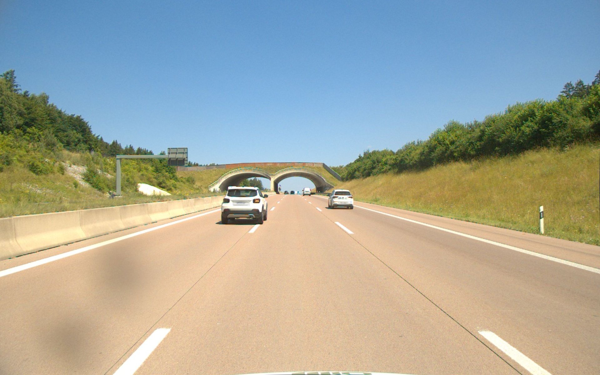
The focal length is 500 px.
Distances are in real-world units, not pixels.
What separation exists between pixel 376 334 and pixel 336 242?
9.35 metres

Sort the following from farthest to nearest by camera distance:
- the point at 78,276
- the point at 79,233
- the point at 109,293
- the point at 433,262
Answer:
the point at 79,233
the point at 433,262
the point at 78,276
the point at 109,293

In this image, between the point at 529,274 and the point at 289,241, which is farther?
the point at 289,241

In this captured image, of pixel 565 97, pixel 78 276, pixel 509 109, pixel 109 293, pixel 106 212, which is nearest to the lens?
pixel 109 293

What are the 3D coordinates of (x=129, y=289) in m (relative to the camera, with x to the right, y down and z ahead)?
(-2.62, 1.49, 7.52)

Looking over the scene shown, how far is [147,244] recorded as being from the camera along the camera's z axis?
13.6 metres

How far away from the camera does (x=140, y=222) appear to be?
20030 millimetres

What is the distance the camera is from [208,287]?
25.5 ft

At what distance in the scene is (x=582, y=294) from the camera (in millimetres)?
7534

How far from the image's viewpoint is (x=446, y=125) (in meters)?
74.5

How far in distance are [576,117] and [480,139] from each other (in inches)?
797

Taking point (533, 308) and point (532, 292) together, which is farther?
point (532, 292)

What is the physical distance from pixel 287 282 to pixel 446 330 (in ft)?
11.0

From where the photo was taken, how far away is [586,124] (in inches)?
1364

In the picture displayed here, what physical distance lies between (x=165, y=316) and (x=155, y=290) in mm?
1659

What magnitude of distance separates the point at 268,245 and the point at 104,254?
4.14 m

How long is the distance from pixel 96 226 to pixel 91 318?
1054 centimetres

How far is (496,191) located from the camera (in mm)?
34791

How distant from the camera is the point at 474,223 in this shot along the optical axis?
75.0ft

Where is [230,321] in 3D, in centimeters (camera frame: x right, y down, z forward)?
(-86, 150, 580)

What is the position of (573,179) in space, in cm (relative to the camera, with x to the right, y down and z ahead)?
(1415, -24, 2652)

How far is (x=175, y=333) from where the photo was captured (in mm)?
5421
